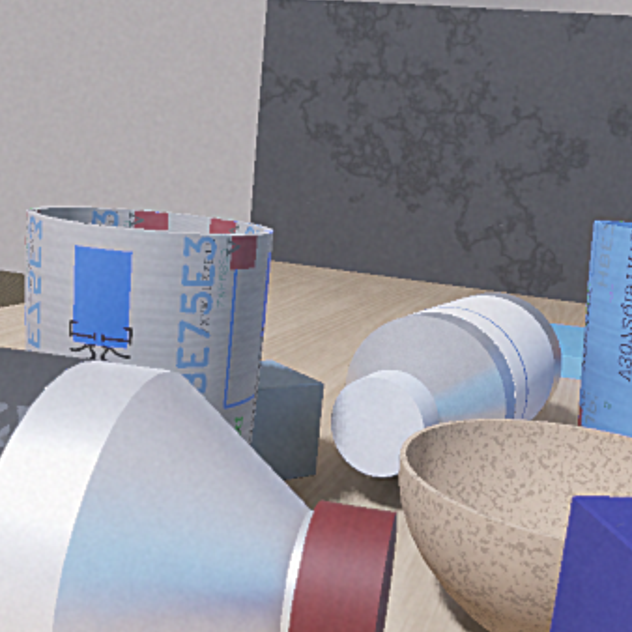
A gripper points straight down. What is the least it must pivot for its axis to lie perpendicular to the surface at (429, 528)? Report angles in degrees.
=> 76
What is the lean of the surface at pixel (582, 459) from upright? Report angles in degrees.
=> 12
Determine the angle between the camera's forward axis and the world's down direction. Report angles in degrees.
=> 80
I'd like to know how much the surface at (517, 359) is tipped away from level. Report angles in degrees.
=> 59
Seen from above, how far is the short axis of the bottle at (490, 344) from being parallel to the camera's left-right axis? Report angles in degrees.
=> 27
